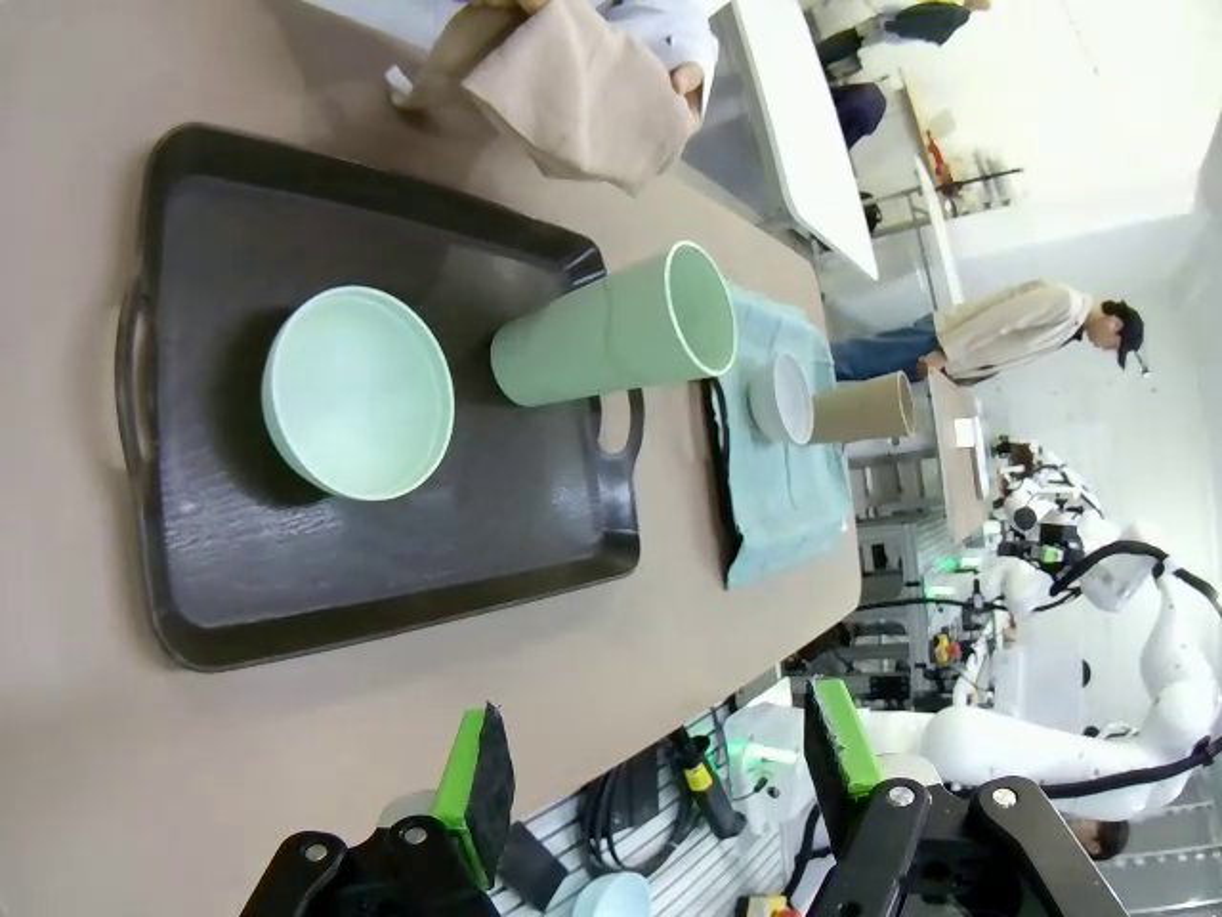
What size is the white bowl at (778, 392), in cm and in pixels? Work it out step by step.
True size ≈ 11.5 cm
Opposite edges: (780, 354), (780, 442)
Apparent size = 442 − 354 = 88 px
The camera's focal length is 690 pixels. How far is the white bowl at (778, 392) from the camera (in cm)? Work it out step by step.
Distance from the camera = focal length × true size ÷ apparent size = 690 × 11.5 ÷ 88 = 90.2 cm
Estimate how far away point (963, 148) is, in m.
3.851
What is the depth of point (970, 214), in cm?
376.8
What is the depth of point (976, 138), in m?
3.791
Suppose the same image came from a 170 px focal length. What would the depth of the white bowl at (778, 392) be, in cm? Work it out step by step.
Distance from the camera = focal length × true size ÷ apparent size = 170 × 11.5 ÷ 88 = 22.2 cm
